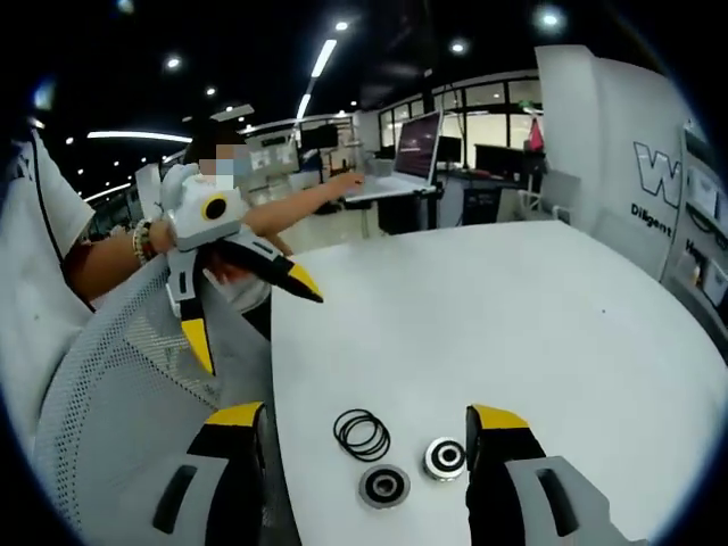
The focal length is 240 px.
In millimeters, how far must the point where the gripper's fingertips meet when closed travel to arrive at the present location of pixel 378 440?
112

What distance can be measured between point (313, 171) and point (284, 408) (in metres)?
3.50

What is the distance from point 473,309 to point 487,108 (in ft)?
11.71

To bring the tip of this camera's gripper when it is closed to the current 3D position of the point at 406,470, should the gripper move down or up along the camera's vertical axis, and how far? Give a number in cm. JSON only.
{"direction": "down", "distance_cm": 10.2}

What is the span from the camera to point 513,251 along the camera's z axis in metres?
0.53

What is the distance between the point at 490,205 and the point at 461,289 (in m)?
1.91

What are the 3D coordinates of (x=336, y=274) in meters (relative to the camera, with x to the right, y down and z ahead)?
(-0.061, -0.027, 0.469)

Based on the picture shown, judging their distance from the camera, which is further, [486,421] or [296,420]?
[296,420]

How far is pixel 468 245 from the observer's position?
1.847ft

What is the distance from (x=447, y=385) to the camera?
9.71 inches

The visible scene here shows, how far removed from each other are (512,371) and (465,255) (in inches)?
12.79

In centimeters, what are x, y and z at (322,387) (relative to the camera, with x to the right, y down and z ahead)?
(-5.1, 11.3, 25.6)

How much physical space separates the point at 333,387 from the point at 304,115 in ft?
17.56

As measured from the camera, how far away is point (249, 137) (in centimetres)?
379.8

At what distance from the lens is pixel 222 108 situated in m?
2.63

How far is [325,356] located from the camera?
0.30 m

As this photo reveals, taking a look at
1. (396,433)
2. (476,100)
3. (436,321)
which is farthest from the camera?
(476,100)

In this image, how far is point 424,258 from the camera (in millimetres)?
507

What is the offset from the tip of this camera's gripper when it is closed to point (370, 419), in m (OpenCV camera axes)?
(-0.001, 0.070, 0.093)

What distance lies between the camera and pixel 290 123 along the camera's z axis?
392.7 cm

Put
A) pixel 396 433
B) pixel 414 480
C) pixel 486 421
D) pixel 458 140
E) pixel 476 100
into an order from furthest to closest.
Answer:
pixel 476 100
pixel 458 140
pixel 396 433
pixel 414 480
pixel 486 421

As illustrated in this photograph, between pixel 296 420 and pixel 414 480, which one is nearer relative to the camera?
pixel 414 480

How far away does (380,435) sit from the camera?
0.668 ft

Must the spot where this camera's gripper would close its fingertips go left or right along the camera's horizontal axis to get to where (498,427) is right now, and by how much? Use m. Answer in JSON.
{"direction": "right", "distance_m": 0.047}

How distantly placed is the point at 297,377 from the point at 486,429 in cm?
24.0

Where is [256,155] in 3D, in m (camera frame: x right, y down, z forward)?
(-2.283, -2.756, 4.041)

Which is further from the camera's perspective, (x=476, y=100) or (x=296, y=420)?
(x=476, y=100)
